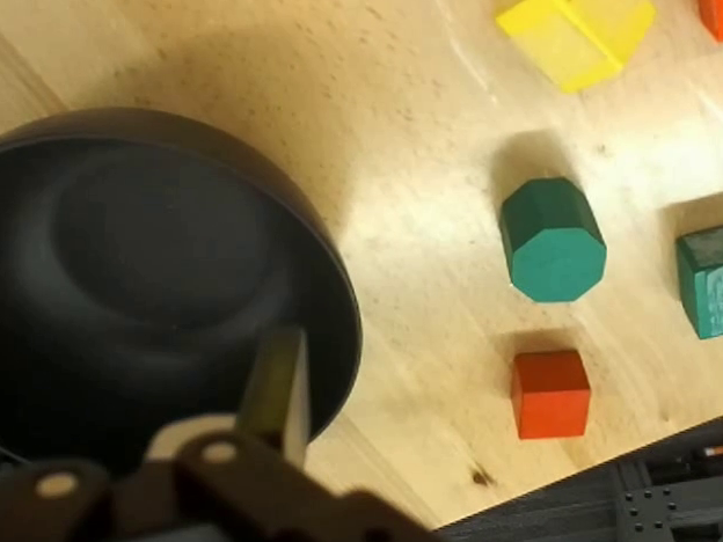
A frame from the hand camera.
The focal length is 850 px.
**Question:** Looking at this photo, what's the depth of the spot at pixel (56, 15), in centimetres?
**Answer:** Approximately 32.3 centimetres.

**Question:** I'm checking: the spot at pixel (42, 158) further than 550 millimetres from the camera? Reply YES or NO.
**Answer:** NO.

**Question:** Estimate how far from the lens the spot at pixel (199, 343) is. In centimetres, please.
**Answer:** Depth: 39.3 centimetres.

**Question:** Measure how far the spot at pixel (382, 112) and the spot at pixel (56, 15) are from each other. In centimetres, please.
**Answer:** About 12.5 centimetres apart.

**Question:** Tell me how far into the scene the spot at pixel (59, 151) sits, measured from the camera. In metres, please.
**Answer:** The camera is 0.339 metres from the spot at pixel (59, 151).

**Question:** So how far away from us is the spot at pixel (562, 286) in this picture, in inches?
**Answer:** Roughly 13.9 inches.

